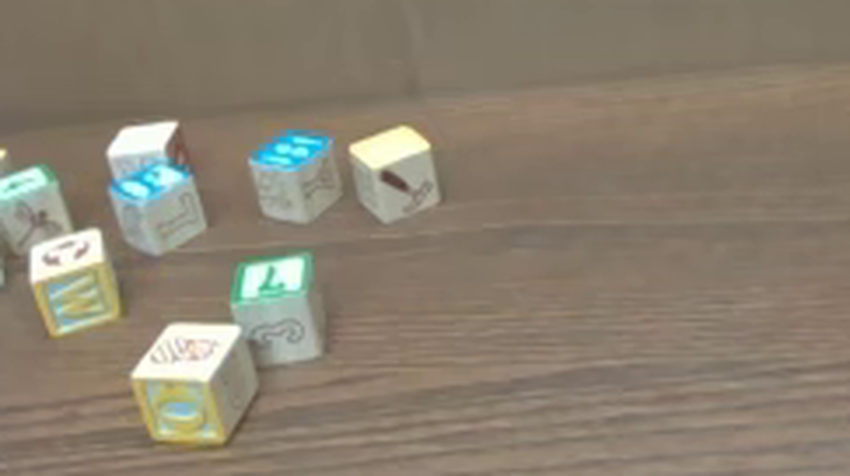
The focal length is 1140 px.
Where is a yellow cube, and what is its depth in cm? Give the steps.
Pixel: (71, 271)
Edge pixels: (60, 236), (87, 326)
Span in the image = sqrt((87 - 60)^2 + (326 - 236)^2) = 94 px
Actual span: about 4.1 cm
Distance from the camera = focal length * actual span / span in the image = 1140 * 4.1 / 94 = 49.7 cm
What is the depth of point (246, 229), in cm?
54.3
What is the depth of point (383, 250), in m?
0.51
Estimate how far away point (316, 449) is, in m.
0.39
